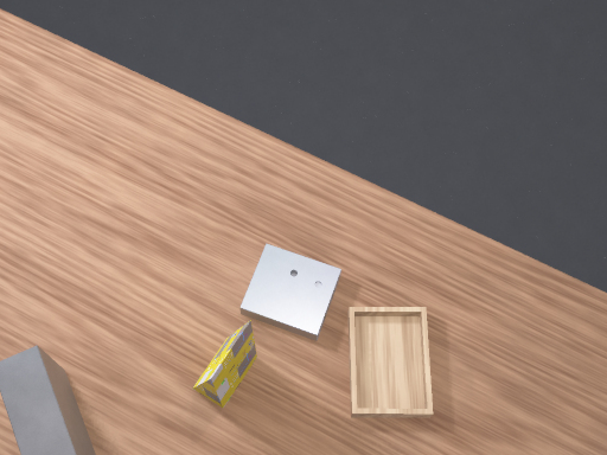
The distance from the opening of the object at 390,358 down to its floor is 1.5 centimetres.
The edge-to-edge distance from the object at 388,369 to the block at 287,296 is 1.9 centimetres.
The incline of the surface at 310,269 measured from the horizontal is 0°.
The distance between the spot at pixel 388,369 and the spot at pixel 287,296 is 12.0 centimetres.
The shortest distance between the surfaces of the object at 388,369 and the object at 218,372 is 9.0 centimetres.
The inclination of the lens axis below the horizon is 67°.
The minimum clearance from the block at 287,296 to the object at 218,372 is 2.8 centimetres.
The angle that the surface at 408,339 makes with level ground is 0°.
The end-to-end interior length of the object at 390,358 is 9.5 centimetres.
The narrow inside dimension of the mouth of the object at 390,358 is 6.6 centimetres.
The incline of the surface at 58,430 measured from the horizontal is 1°.
